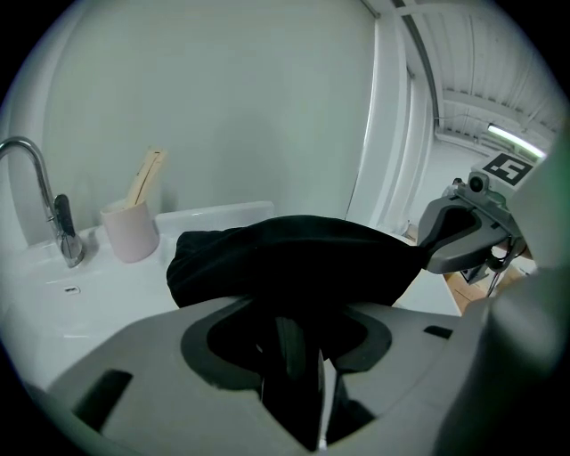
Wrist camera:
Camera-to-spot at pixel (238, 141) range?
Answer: 14.7 inches
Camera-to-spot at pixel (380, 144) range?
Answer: 28.3 inches
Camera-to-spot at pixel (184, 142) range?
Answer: 11.4 inches
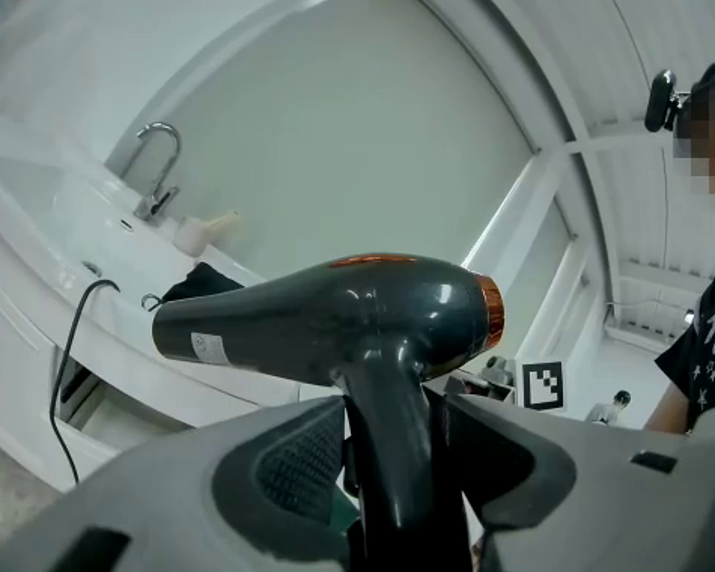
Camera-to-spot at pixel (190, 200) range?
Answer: 28.6 inches
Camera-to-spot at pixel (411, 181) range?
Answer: 39.6 inches
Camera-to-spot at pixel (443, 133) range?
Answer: 39.5 inches
